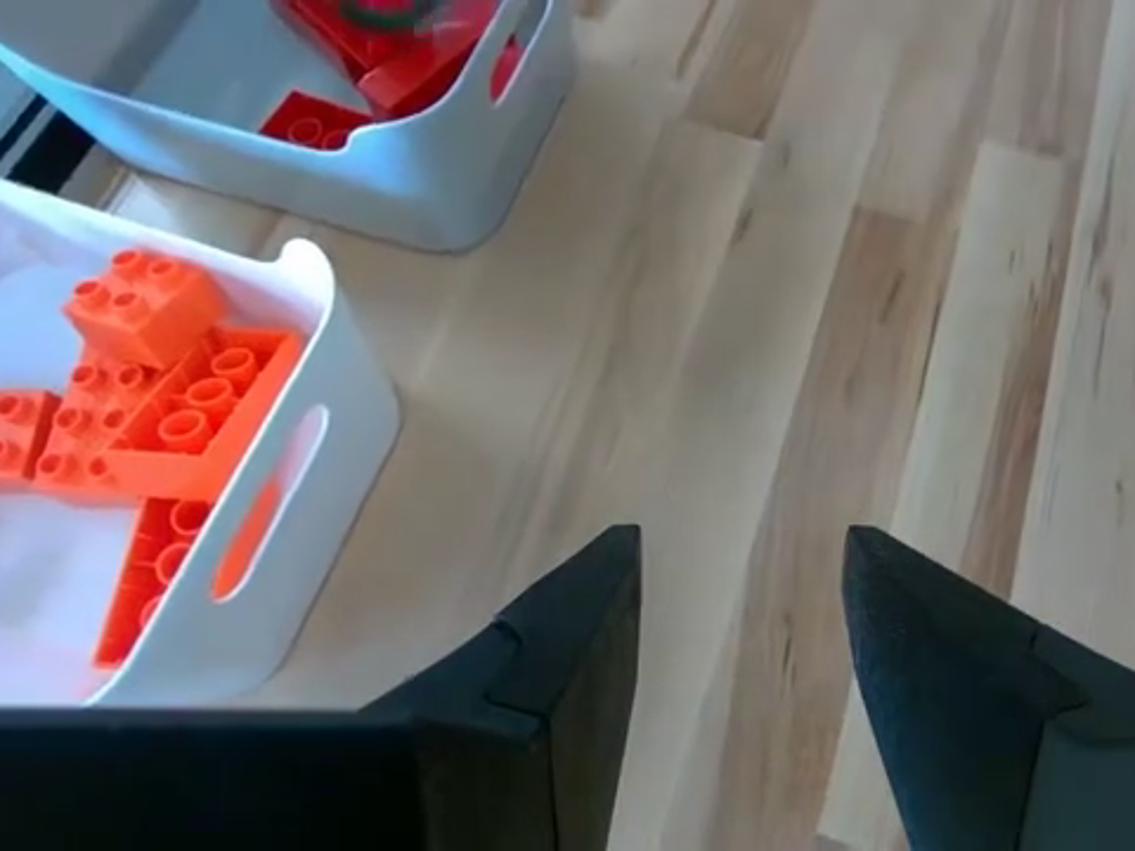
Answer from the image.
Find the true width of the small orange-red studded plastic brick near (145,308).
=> I'd put it at 4 centimeters.
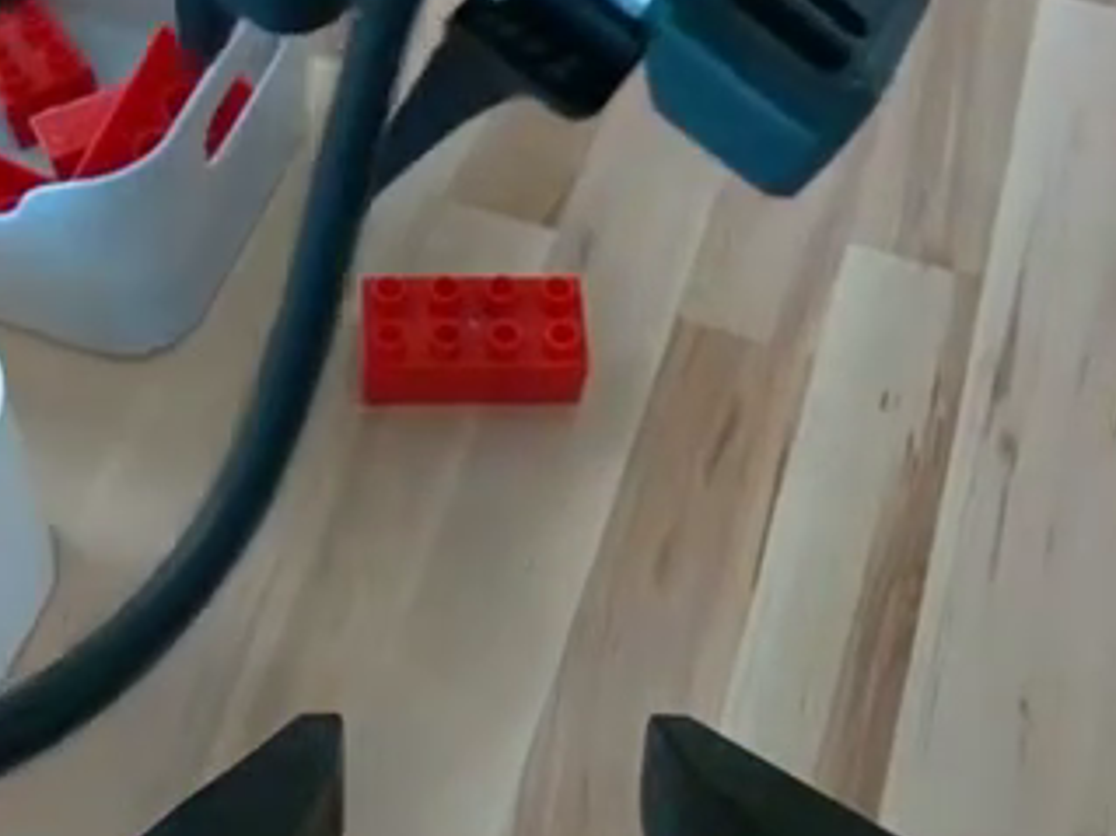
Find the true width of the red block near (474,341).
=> I'd put it at 4 centimeters.
